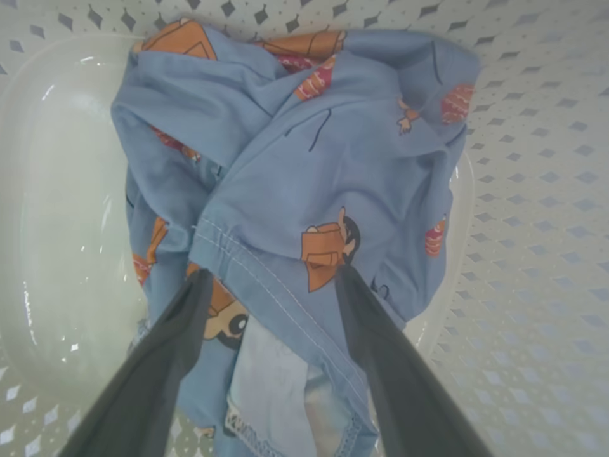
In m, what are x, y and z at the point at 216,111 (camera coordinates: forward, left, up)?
(0.100, 0.029, 0.039)

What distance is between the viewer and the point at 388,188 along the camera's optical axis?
119 millimetres

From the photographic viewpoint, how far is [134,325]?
14.9 cm

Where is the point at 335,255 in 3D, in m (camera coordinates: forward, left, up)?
(0.110, -0.010, -0.009)

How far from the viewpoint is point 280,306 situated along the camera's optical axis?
0.102 m

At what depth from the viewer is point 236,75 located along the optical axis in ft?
0.333

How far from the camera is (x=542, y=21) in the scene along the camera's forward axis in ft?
0.305

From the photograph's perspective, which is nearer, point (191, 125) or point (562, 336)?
point (191, 125)

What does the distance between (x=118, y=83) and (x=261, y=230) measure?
9.0 cm

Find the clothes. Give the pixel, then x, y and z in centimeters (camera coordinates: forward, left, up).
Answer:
(321, 158), at (10.2, -0.5, 2.3)

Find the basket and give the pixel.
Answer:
(543, 190)

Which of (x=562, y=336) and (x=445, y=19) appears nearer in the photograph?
(x=445, y=19)

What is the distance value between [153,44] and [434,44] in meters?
0.096

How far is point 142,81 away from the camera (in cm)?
10.1

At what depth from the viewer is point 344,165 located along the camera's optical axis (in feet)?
0.356

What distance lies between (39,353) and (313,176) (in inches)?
5.89

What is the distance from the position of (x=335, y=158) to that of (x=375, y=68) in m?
0.034

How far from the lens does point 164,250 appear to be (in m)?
0.101
